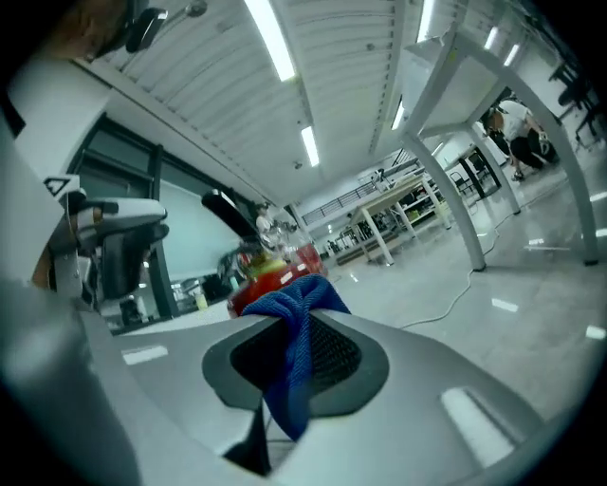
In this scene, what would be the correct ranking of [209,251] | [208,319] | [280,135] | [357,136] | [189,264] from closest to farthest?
1. [208,319]
2. [189,264]
3. [209,251]
4. [280,135]
5. [357,136]

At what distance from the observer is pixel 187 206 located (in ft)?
5.242

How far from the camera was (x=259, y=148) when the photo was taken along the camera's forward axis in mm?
2543

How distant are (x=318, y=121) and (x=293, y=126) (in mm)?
537

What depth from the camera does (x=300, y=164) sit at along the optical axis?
2999 millimetres

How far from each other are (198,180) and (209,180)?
22.8cm

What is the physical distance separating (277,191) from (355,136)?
2.707 meters

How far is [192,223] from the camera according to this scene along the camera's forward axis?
1.586 meters

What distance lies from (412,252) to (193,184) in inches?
125.72

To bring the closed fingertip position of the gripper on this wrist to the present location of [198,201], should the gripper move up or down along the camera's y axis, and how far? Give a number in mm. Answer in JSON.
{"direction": "up", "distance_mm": 601}

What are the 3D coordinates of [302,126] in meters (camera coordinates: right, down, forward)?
(0.025, -2.204, 2.418)

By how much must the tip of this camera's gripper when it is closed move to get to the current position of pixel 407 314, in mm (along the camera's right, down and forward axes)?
(485, 290, 405)

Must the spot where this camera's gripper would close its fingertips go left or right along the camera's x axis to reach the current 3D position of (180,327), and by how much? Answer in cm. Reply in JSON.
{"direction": "left", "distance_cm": 80.4}

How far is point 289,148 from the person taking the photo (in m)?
2.862

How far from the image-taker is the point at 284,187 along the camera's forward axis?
4215 mm

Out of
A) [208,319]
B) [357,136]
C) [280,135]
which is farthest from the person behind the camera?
[357,136]

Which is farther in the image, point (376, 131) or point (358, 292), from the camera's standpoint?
point (376, 131)

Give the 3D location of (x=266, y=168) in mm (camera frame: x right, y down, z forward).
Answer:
(-803, -1658, 3166)

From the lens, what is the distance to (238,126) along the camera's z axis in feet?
6.246

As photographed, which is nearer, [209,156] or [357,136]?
[209,156]

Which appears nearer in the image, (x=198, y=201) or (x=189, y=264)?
(x=189, y=264)

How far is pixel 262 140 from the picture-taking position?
7.869ft

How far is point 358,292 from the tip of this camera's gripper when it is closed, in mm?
1193

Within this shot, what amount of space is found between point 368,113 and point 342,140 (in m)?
0.905

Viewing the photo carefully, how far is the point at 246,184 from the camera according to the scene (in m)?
3.010

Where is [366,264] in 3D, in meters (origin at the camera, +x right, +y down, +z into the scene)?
(1.026, 0.407, 2.105)

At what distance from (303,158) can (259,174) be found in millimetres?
1181
